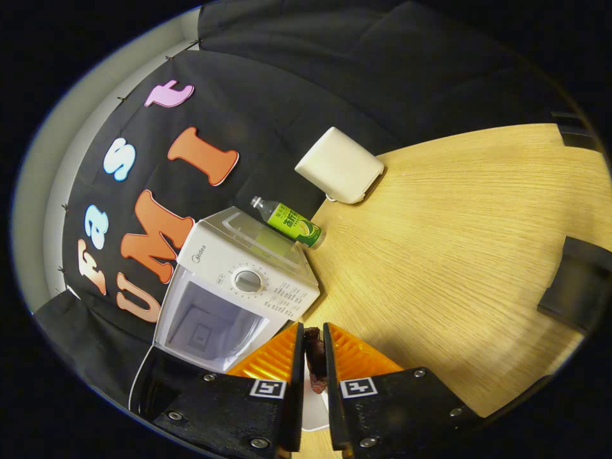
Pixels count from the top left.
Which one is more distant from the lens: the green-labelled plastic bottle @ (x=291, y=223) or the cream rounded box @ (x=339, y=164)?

Farther: the green-labelled plastic bottle

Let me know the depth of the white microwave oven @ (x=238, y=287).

I'd estimate 26.9cm.

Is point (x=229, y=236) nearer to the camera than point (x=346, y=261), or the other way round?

Point (x=229, y=236) is in front.

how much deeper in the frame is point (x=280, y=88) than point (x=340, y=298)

Something like 35.1cm.

